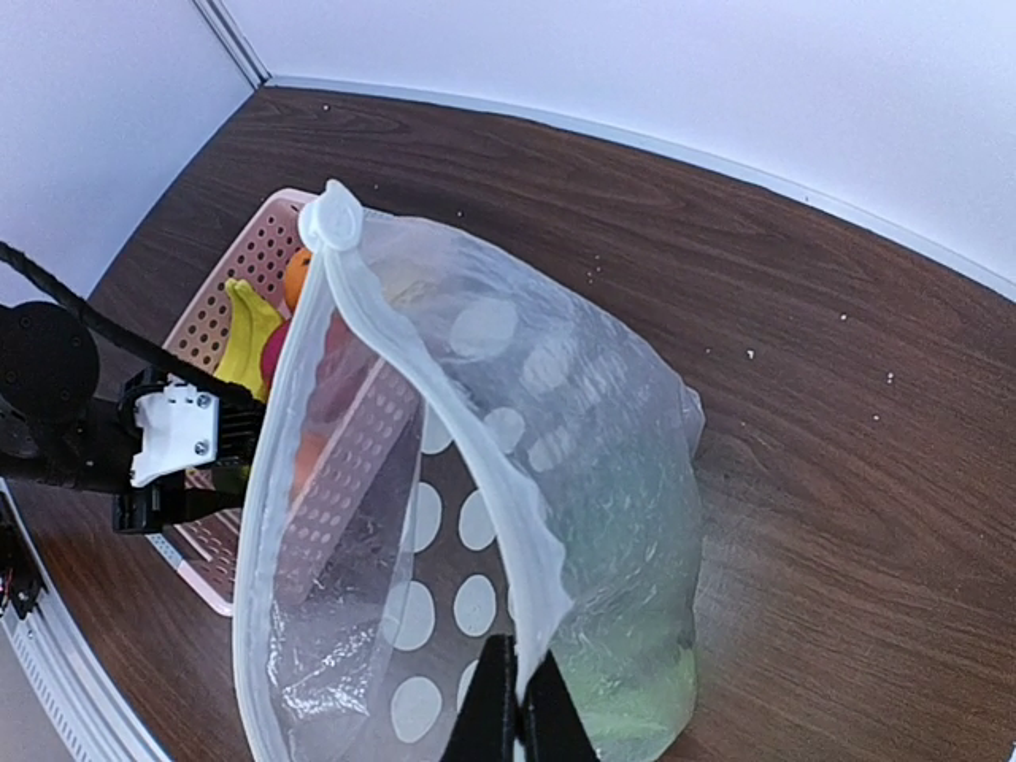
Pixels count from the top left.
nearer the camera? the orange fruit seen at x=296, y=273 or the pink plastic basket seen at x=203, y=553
the pink plastic basket
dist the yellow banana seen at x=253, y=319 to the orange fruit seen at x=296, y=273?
5.9 cm
